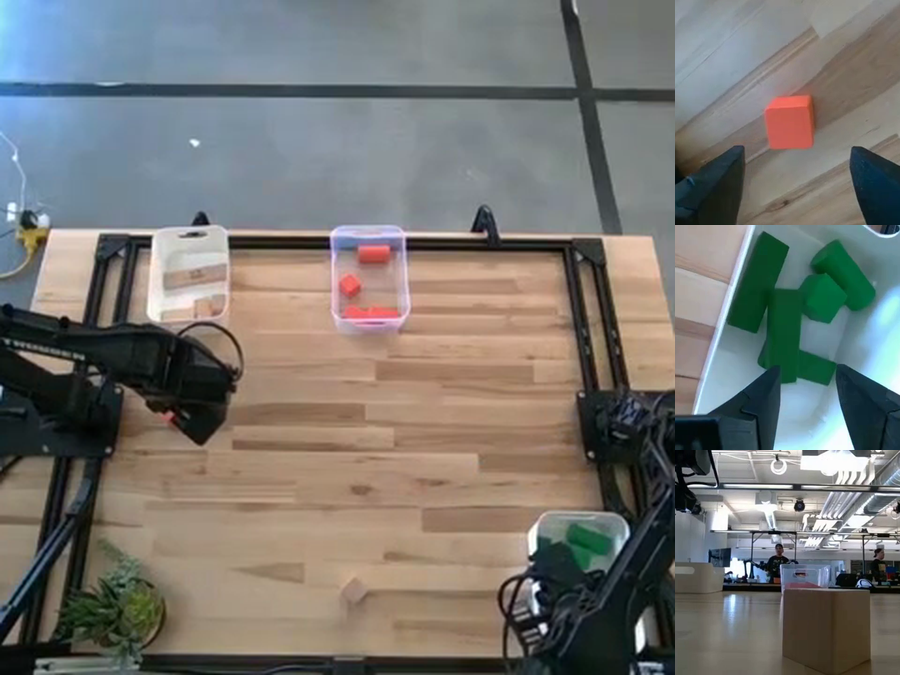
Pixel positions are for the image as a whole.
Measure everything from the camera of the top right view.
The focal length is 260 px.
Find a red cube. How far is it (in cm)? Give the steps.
Pixel: (789, 122)
Edge pixels: (765, 123), (814, 120)
Span in the image = √((814 − 765)² + (123 − 120)²) = 49 px
Actual span ≈ 3.2 cm
Depth = focal length × actual span / span in the image = 260 × 3.2 / 49 = 17.0 cm
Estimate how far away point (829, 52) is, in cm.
18.4
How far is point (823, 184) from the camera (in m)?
0.215
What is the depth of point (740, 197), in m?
0.096
